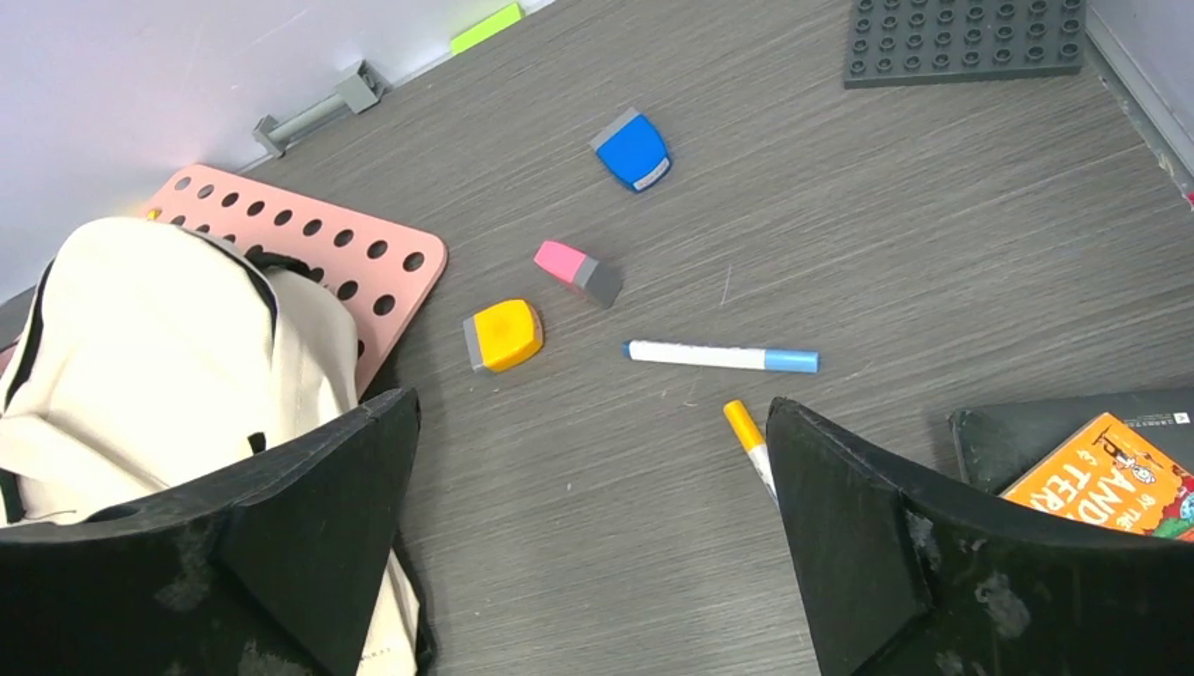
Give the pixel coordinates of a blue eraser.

<631, 149>

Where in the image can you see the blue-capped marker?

<721, 357>

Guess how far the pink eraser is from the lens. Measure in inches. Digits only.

15.5

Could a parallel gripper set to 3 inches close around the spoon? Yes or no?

not visible

